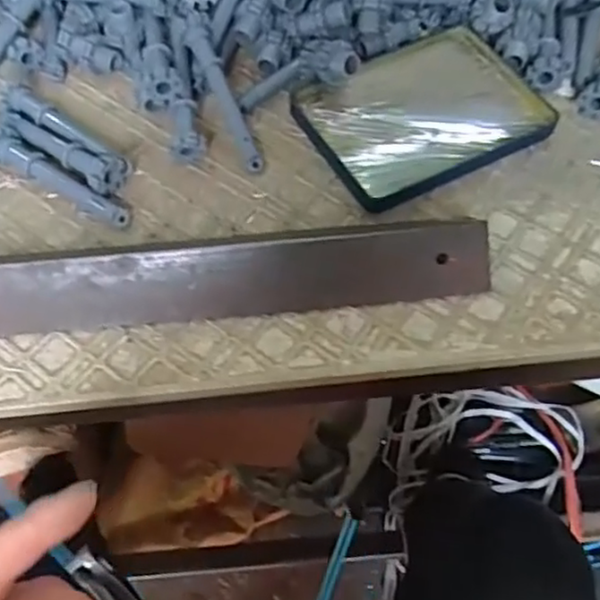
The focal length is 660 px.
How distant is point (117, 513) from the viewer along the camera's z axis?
96.4 cm

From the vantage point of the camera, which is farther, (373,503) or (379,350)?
(373,503)

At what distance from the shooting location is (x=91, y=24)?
1.359ft

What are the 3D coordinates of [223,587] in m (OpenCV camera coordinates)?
(-0.115, 0.432, 0.983)

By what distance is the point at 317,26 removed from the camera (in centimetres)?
40.2

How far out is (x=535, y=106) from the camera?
15.77 inches

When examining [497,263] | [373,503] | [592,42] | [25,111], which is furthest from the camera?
[373,503]

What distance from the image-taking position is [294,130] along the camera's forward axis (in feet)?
1.293

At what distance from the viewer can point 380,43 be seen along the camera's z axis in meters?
0.411

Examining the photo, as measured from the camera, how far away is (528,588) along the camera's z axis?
0.472 metres

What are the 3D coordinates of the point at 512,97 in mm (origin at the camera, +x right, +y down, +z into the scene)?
(126, -120, 405)

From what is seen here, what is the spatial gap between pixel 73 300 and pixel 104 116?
138 mm

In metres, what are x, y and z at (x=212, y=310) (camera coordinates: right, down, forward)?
(-0.043, 0.005, 0.326)

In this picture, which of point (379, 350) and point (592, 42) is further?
point (592, 42)

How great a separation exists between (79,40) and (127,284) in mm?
184

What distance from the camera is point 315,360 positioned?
0.316 meters

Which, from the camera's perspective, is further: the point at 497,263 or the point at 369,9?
the point at 369,9

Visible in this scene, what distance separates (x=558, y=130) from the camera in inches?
15.72

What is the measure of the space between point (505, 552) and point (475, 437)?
585 mm

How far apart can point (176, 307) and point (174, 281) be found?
1.3cm

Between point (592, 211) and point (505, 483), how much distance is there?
2.390 ft

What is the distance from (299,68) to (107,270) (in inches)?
7.03

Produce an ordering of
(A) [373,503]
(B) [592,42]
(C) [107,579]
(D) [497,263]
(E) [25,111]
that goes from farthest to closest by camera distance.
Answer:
(A) [373,503], (B) [592,42], (E) [25,111], (D) [497,263], (C) [107,579]
